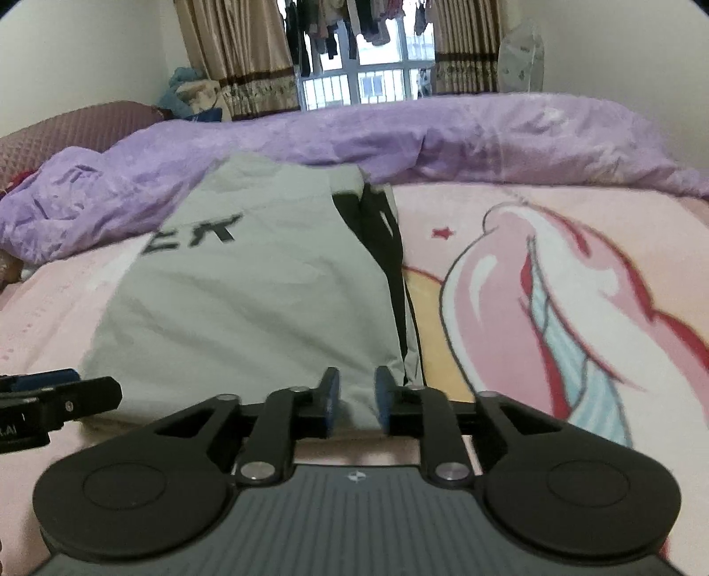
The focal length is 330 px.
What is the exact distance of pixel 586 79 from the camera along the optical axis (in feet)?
3.991

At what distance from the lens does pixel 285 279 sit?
0.229 metres

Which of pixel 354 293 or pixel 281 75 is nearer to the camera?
pixel 354 293

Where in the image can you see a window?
(364, 84)

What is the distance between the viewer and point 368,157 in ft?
1.607

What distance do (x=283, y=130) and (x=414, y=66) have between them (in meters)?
3.416

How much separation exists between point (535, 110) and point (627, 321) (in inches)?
22.37

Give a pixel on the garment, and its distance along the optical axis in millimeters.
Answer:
(248, 301), 218 millimeters

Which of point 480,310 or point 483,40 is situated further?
point 483,40

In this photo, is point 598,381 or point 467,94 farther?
point 467,94

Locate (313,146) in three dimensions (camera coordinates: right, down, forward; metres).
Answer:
(-0.073, -0.261, 0.530)

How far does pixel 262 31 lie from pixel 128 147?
4.771 ft

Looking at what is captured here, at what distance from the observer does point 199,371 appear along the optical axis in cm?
17.9

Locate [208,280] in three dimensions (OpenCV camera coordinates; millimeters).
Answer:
(-114, -13, 240)

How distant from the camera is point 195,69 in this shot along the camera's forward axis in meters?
1.984

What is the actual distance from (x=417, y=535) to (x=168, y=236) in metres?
0.352

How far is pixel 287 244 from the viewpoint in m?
0.261

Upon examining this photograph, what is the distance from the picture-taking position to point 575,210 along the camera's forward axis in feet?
1.150

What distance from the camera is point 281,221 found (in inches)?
11.37
